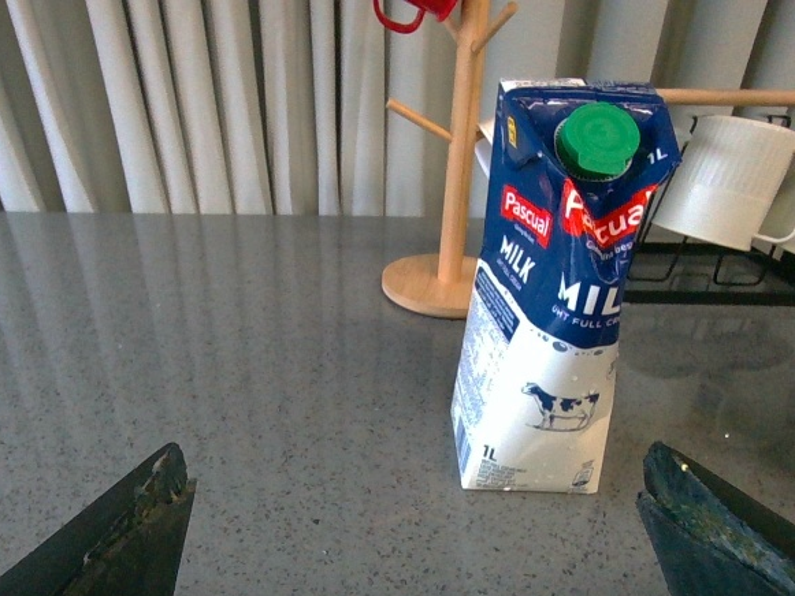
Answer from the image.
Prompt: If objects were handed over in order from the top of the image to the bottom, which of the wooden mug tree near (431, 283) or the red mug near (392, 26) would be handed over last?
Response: the wooden mug tree

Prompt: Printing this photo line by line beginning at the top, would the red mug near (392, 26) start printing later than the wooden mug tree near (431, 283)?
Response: no

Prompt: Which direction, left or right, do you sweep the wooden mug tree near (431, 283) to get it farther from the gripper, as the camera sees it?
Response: right

